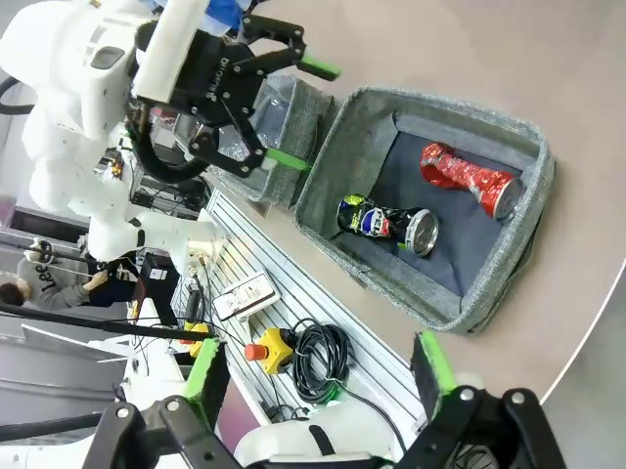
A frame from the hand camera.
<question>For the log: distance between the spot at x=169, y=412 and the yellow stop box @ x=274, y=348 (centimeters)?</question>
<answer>66.3</answer>
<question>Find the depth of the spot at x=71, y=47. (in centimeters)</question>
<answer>22.5</answer>
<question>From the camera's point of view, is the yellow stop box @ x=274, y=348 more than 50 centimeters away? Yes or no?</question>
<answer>Yes</answer>
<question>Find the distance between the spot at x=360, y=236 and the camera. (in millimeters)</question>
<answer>501</answer>
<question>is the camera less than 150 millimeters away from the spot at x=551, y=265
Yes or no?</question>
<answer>No</answer>
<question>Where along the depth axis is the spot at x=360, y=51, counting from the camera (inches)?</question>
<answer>23.2</answer>
